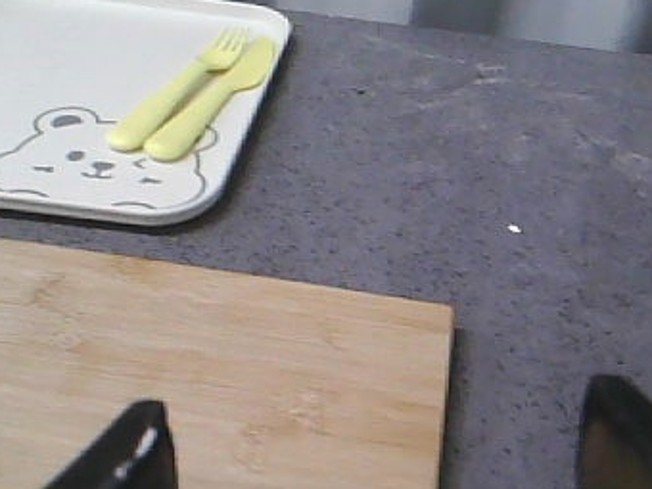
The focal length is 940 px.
Prompt: How far off is pixel x=196, y=363 from pixel x=83, y=236 (mm)? A rough figure will do. Just the number.
Response: 121

Prompt: What's the as-the-crow-flies distance from pixel x=231, y=422 to pixel x=365, y=311 (mm)? A rough figure will do. Just the number.
Response: 82

Prompt: Depth comparison between pixel x=196, y=422 and pixel x=614, y=2: which is farther?
Response: pixel x=614, y=2

Prompt: Depth reading at pixel x=236, y=58 (mm)? A rough figure will do. Just the number.
Response: 609

